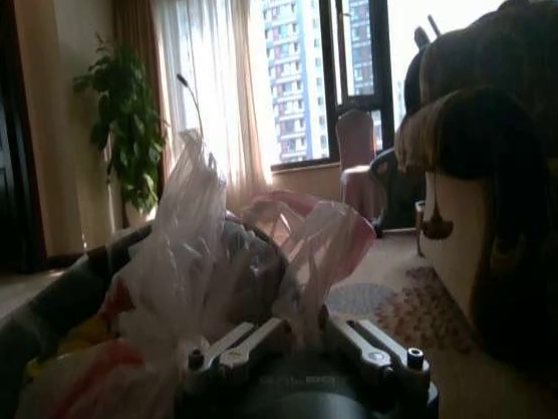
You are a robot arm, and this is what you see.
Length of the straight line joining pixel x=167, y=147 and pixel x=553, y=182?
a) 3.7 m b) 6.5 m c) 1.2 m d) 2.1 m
a
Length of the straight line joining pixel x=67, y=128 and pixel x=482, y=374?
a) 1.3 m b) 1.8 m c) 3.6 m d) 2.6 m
c
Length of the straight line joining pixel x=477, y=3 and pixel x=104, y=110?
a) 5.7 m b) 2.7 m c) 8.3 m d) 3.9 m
d
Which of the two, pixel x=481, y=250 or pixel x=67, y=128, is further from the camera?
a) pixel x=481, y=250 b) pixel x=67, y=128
b
